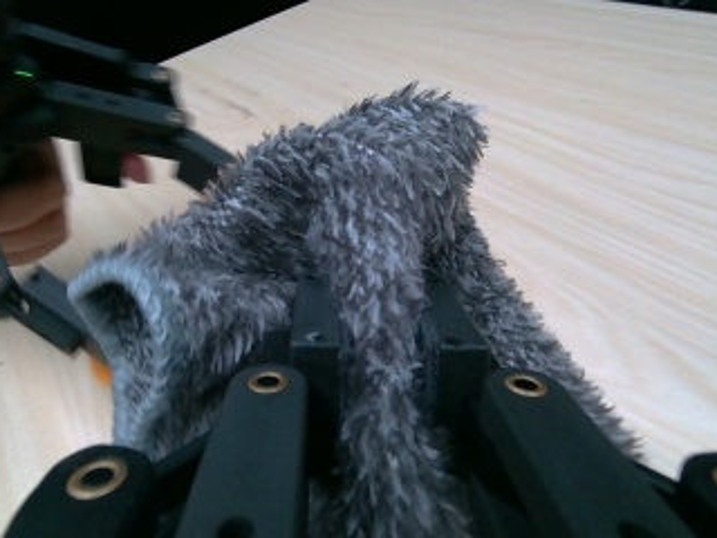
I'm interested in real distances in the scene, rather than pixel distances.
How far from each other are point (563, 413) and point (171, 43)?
25.62 inches

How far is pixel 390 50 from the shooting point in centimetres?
45.6

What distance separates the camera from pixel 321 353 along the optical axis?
0.074 meters

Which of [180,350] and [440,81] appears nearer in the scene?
[180,350]

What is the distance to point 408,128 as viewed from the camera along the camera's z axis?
0.093 m

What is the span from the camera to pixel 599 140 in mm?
313

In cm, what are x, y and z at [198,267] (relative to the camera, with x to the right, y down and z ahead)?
(-3.1, 0.0, 9.2)

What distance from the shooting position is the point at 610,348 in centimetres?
20.7

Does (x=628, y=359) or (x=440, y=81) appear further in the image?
(x=440, y=81)

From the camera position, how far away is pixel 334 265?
87 mm

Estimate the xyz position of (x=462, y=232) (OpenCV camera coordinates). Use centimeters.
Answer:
(2.2, -0.8, 10.8)

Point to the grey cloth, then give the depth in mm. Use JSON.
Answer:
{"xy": [350, 211], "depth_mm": 87}

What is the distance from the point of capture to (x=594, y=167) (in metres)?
0.294

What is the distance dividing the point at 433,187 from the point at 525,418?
0.147 ft

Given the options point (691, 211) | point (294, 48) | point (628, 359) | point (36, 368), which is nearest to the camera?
point (628, 359)

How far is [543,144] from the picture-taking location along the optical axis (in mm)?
317

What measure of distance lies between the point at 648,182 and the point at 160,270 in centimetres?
27.6

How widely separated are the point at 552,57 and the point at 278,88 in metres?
0.227
